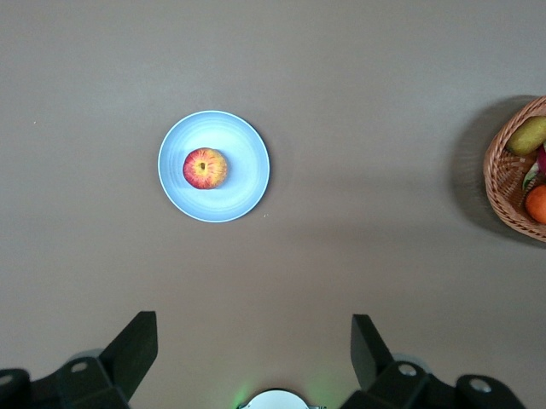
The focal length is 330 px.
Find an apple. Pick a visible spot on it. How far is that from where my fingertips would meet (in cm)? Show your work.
Where the fingertips would meet: at (255, 333), depth: about 16.4 cm
Apple: at (206, 165), depth: about 54.9 cm
Ahead = object depth - fingertip depth = 54.9 - 16.4 = 38.5 cm
Right of the fingertips: about -10.5 cm
Down from the fingertips: about -13.3 cm
Distance = sqrt(ahead^2 + right^2 + down^2) = sqrt(38.5^2 + (-10.5)^2 + (-13.3)^2) = 42.1 cm
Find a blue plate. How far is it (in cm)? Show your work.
Location: (217, 129)
Opposite edges: (158, 166), (269, 166)
Span in the image = 269 - 158 = 111 px
Real span: about 19.9 cm
Depth = focal length * real span / span in the image = 330 * 19.9 / 111 = 59.2 cm
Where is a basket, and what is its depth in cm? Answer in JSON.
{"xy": [505, 169], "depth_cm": 57.4}
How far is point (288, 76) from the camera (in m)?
0.576
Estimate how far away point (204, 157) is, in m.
0.548
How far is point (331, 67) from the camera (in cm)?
57.2
